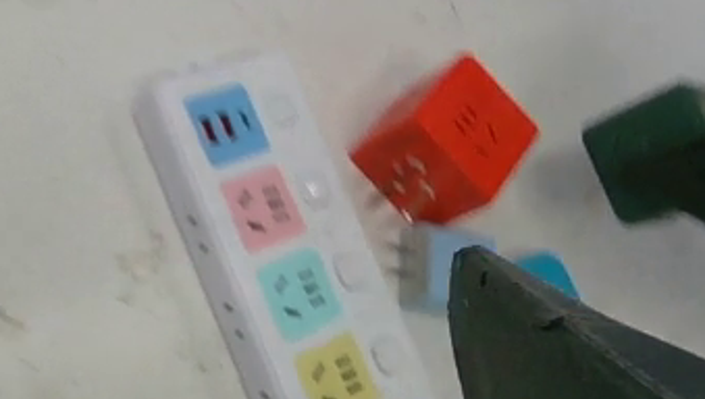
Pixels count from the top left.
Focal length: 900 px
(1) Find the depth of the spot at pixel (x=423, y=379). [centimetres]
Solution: 43.3cm.
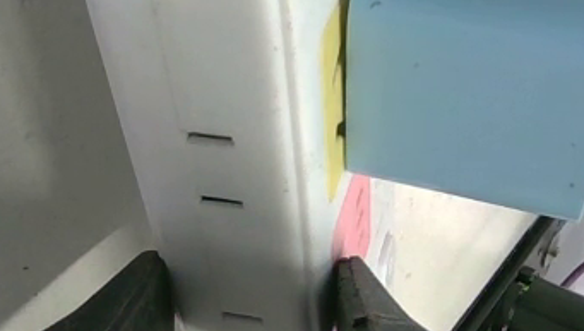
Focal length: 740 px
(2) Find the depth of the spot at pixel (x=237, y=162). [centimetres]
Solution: 11.1cm.
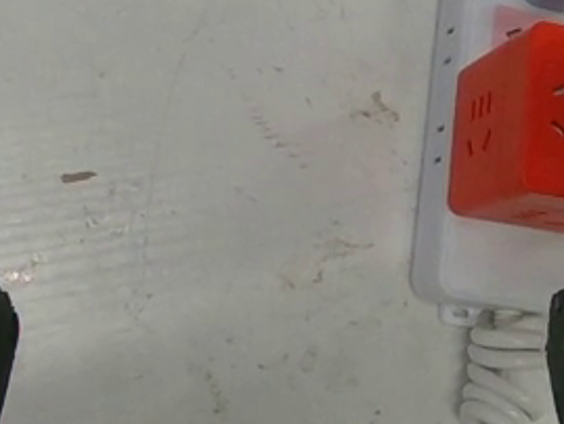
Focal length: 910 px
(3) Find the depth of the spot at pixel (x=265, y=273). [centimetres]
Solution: 35.6cm.
